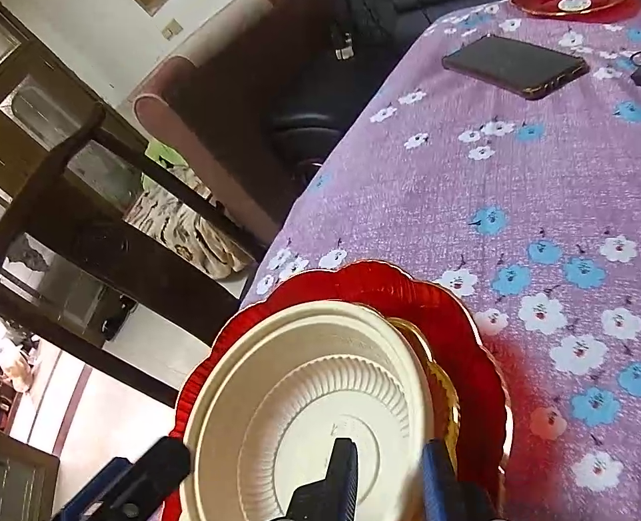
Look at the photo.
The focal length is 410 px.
> Find a red plate. Give the pixel, then the depth in centimeters.
<471, 364>, 15 cm
> How distant is the surface at <37, 402> from the surface at <253, 92>?
roughly 380 cm
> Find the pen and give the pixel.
can't see any pen
> is there a bowl here
yes
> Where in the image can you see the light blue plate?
not in frame
> I need to know: is the surface at <160, 32> over 110 cm from the camera?
yes
